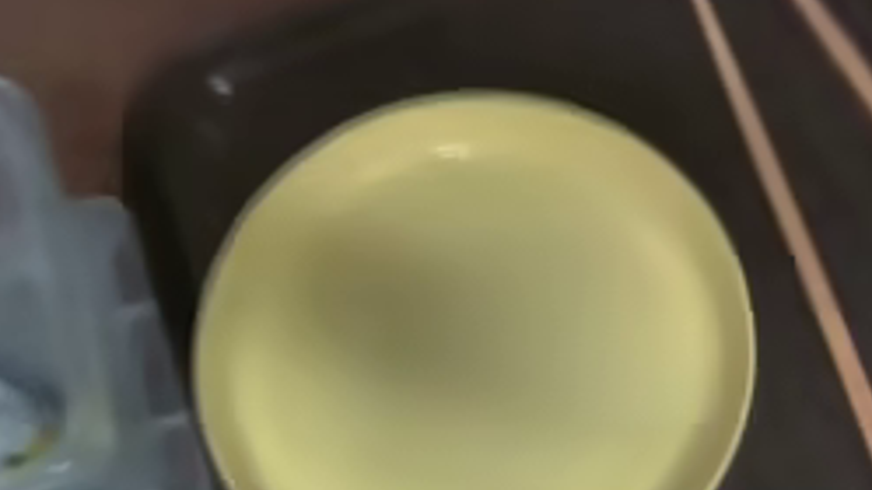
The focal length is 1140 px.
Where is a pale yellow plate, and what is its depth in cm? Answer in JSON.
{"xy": [474, 344], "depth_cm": 39.4}
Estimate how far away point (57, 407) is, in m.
0.400
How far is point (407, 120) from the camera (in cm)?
41.1
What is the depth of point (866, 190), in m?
0.391
